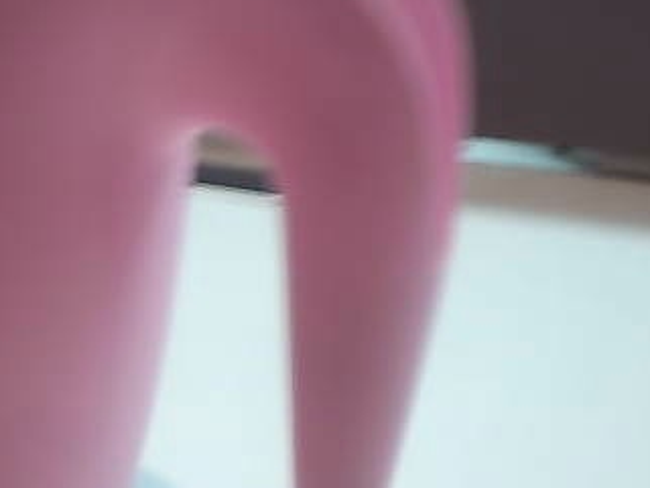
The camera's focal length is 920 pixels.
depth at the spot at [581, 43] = 67.3cm.
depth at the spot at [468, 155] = 76.7cm.
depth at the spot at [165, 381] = 41.9cm.
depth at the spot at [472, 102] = 70.7cm.
